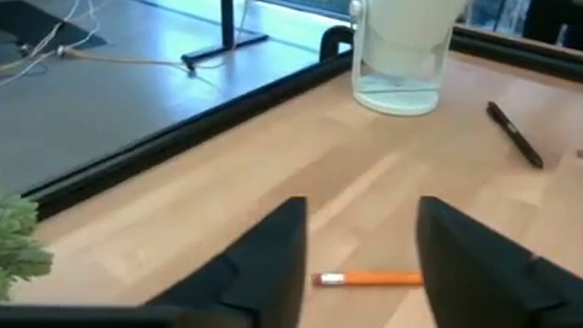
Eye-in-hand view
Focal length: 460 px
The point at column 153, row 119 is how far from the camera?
231.6cm
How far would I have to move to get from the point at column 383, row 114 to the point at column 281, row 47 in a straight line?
290.6cm
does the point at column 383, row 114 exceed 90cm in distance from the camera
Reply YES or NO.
NO
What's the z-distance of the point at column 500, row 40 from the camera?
74.8cm
